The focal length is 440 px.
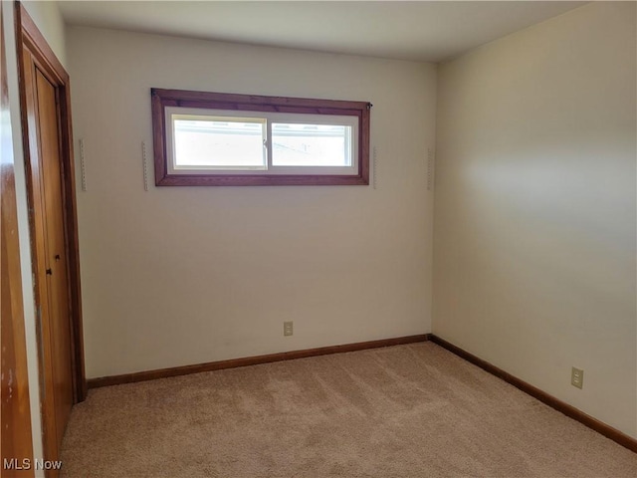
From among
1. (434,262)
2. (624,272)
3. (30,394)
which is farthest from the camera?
(434,262)

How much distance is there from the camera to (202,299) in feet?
10.9

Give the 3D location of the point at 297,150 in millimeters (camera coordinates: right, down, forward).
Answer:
(-169, -694, 3486)

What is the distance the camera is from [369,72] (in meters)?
3.58

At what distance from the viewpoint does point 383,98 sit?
12.0ft

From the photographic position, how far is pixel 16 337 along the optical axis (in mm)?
1468

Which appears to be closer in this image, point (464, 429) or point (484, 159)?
point (464, 429)

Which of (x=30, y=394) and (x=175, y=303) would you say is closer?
(x=30, y=394)

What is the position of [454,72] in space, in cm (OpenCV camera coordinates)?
(110, -135, 358)

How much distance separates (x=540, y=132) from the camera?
2840 mm

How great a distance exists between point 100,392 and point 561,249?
10.4 ft

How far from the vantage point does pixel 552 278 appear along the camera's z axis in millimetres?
2795

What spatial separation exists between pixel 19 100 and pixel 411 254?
304 cm

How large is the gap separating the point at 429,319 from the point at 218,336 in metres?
1.90

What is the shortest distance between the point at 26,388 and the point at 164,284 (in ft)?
5.47

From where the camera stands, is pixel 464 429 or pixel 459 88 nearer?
pixel 464 429

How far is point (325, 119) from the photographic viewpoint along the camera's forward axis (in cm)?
350

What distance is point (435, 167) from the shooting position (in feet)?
12.7

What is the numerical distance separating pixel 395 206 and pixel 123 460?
2661mm

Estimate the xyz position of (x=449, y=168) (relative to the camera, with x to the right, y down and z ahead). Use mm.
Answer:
(1098, -589, 3711)

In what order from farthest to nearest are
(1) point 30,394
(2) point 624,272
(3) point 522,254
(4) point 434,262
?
(4) point 434,262 → (3) point 522,254 → (2) point 624,272 → (1) point 30,394

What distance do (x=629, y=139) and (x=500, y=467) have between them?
1808mm

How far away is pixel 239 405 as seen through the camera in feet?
9.30
